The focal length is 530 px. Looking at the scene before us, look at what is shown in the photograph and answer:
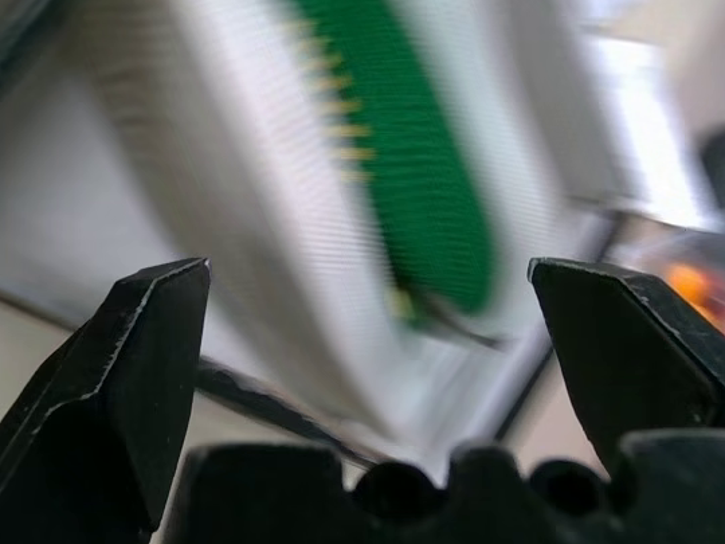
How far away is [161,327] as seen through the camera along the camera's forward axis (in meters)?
0.074

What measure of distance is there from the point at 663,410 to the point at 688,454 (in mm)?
19

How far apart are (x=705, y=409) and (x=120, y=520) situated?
72 mm

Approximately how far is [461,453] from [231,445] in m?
0.024

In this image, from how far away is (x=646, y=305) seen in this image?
0.073 m

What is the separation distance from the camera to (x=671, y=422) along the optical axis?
0.226ft

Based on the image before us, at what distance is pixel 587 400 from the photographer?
0.089 meters

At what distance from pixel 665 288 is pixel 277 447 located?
0.194ft

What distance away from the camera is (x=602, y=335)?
3.27 inches

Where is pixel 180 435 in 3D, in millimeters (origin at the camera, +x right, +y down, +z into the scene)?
(-29, 26, 82)

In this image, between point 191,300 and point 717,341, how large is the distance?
7.7 centimetres

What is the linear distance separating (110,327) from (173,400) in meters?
0.018

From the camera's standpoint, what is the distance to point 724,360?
2.56 inches

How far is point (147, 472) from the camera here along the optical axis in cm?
6.7

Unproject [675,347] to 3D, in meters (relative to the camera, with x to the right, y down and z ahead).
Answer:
(0.039, 0.009, 0.067)

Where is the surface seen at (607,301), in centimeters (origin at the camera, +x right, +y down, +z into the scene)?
(3.6, 0.4, 8.1)

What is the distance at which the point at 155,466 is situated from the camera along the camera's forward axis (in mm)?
70

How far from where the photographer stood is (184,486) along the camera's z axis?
0.051 metres
